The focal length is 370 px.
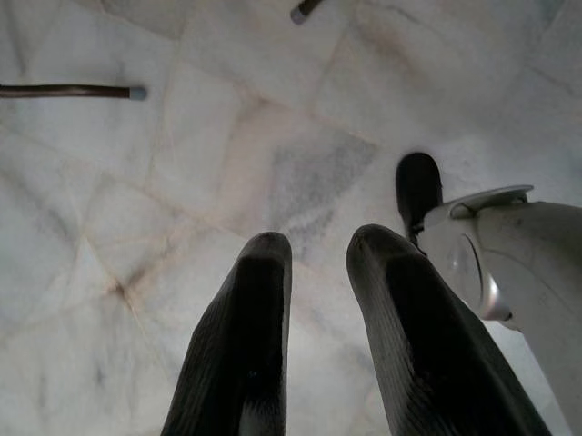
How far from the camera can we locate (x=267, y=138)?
0.655 m

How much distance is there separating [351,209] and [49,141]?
636 mm

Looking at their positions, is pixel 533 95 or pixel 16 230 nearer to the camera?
pixel 533 95

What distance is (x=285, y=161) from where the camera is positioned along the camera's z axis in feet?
2.145

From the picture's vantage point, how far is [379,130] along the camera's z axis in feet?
2.029

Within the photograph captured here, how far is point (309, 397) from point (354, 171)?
17.17 inches

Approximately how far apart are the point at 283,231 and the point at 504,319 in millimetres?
444

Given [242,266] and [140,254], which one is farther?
[140,254]

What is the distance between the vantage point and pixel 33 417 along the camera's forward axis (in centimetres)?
84.6

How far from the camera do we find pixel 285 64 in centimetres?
63.5

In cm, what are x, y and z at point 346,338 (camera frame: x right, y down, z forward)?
(9.5, 22.0, 67.5)

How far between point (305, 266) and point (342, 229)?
0.097 meters

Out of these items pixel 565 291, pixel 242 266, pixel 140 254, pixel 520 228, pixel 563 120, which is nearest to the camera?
pixel 242 266

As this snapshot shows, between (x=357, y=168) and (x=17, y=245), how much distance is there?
756mm

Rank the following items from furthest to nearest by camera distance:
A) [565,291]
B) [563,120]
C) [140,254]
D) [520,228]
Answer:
[140,254] → [563,120] → [520,228] → [565,291]

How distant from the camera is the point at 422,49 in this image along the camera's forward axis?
0.592 metres

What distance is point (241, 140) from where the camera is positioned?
2.179ft

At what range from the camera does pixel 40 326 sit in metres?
0.811

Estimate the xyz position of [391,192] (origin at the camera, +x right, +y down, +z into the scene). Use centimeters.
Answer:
(16.5, -4.3, 63.1)

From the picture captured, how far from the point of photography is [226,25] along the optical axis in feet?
2.106

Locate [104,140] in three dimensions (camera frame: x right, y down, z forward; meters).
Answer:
(-0.374, -0.152, 0.727)

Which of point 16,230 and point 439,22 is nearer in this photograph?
point 439,22

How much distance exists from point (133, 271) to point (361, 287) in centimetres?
74.6
